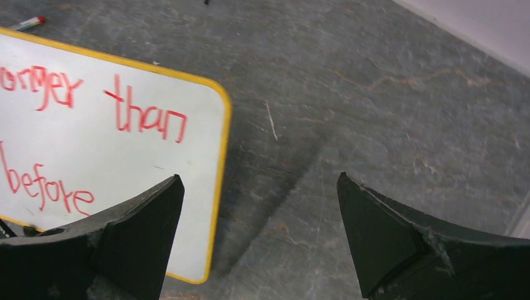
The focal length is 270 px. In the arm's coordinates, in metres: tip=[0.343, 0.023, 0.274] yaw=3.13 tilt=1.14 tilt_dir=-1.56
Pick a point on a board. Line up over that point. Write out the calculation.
Board: pixel (115, 122)
Spot straight below the gripper: (268, 205)
Offset right in the image: about -0.155 m
Offset up in the image: about 0.076 m
Image right, in the arm's axes = (cos(yaw), sin(yaw)) = (cos(3.13), sin(3.13)) = (-1.000, 0.012)
Image up, in the arm's axes = (-sin(yaw), cos(yaw)) = (-0.012, -1.000)
Move = offset right * image right + offset up * image up = -0.155 * (-1.000, 0.012) + 0.076 * (-0.012, -1.000) = (0.154, -0.078) m
New position = tip + move = (0.343, 0.023) + (0.154, -0.078) = (0.497, -0.055) m
Distance to move = sqrt(0.154^2 + (-0.078)^2) = 0.173 m
Already lined up (within 0.02 m)? 0.173 >= 0.02, so no
